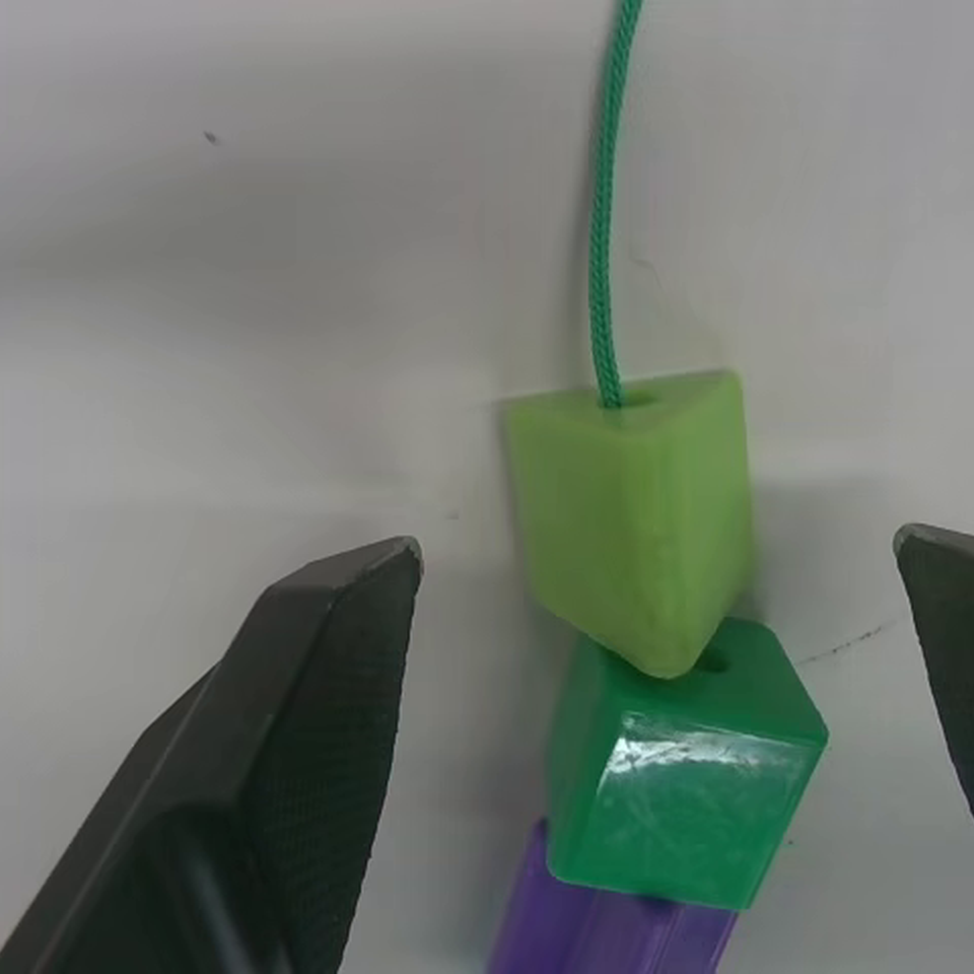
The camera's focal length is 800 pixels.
Input: Cropping in from just one edge, from which edge, top or bottom, would the light green block at (636,492) survive longer than the small dark green plastic cube at (676,776)?
1. top
2. bottom
Output: 2
Input: If you crop this photo from the bottom edge upward, is the small dark green plastic cube at (676,776) the last of the two to be cut away, compared with the purple block at (563,928)?
1. yes
2. no
Output: 1
